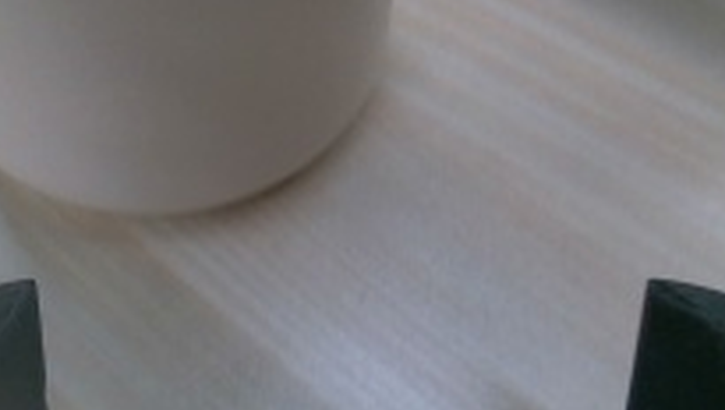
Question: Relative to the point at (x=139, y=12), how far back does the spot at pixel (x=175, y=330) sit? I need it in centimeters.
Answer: about 3.2 centimetres

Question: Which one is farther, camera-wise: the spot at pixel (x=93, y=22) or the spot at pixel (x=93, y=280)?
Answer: the spot at pixel (x=93, y=280)

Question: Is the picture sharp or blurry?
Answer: Blurry

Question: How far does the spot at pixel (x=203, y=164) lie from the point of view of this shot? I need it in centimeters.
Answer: about 12.2 centimetres

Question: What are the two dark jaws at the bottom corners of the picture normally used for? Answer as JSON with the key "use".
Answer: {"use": "gripping and holding objects"}

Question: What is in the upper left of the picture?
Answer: The rounded base of a pale, smooth object, perhaps a cup or pot

